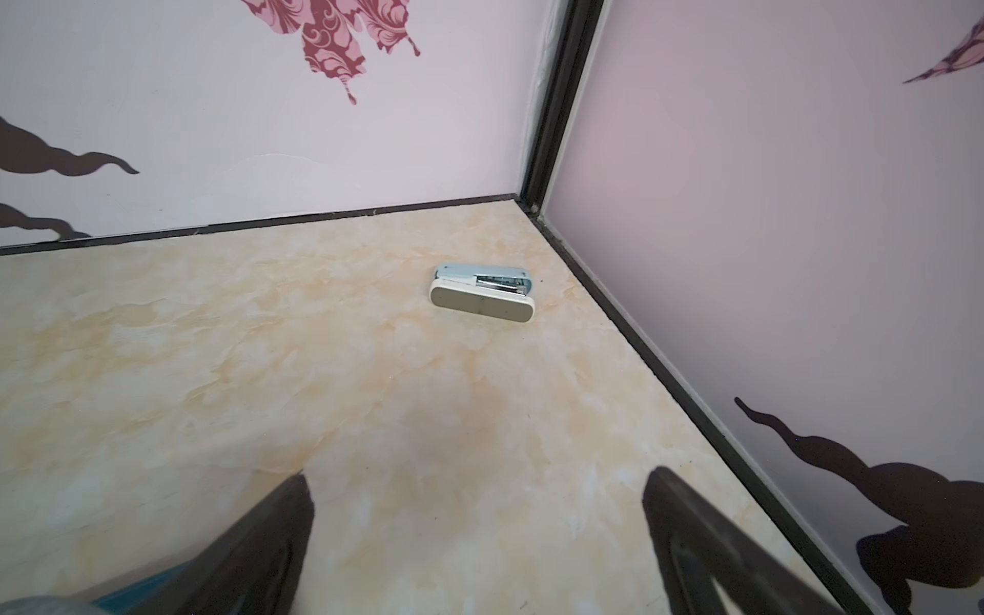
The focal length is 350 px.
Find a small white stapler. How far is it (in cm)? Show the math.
Pixel: (479, 289)
Opposite edges: (433, 279), (529, 297)
Apparent size = √((529 - 433)² + (297 - 279)²) = 98 px
True size ≈ 9.7 cm
Depth = focal length × true size / apparent size = 350 × 9.7 / 98 = 34.6 cm
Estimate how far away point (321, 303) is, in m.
0.341
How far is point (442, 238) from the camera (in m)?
0.442
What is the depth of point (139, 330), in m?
0.292
